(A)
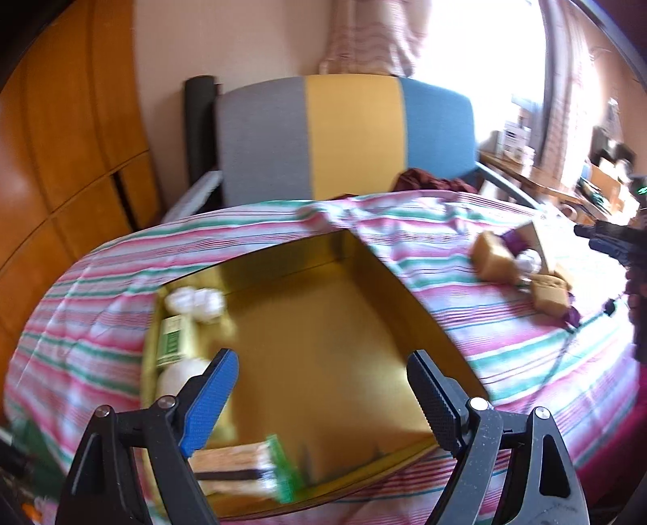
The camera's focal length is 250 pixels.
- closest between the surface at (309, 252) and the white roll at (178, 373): white roll at (178, 373)
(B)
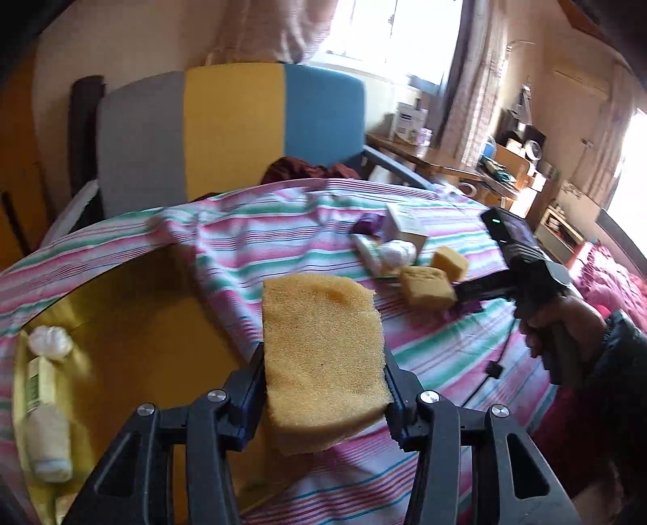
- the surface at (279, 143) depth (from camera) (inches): 33
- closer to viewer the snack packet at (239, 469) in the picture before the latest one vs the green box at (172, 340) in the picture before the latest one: snack packet
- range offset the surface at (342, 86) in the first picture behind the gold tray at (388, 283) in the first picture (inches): 19
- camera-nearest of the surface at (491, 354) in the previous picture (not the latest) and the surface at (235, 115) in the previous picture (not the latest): surface at (491, 354) in the previous picture (not the latest)
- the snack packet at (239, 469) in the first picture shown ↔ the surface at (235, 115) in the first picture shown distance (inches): 42
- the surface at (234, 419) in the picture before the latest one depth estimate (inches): 8
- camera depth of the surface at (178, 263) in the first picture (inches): 16
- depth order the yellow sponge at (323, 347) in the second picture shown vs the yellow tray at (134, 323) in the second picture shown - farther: yellow tray
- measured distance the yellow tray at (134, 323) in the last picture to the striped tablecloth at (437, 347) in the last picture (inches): 14
